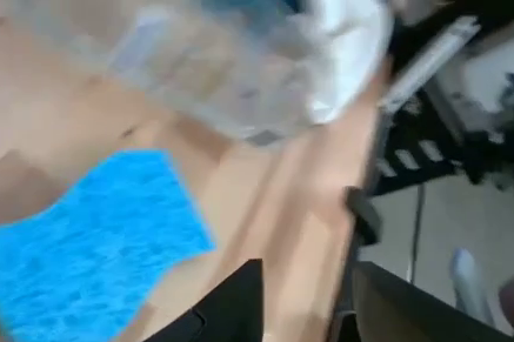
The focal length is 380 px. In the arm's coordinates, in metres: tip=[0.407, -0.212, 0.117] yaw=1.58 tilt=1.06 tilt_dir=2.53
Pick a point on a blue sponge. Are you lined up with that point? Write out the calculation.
Blue sponge: pixel (62, 268)
Going straight down, the gripper lands at: (139, 321)
Gap right in the picture: about -0.037 m
Gap up in the picture: about 0.016 m
Picture right, in the arm's axes = (cos(yaw), sin(yaw)) = (cos(1.58), sin(1.58)) = (-0.009, 1.000)
Picture up, in the arm's axes = (-sin(yaw), cos(yaw)) = (-1.000, -0.009)
Move = gap right * picture right + gap up * picture up = -0.037 * (-0.009, 1.000) + 0.016 * (-1.000, -0.009) = (-0.016, -0.037) m
Goal = tip + move = (0.407, -0.212) + (-0.016, -0.037) = (0.391, -0.249) m
Length of the move = sqrt((-0.016)^2 + (-0.037)^2) = 0.040 m
Lined up (within 0.02 m)? 0.040 >= 0.02, so no
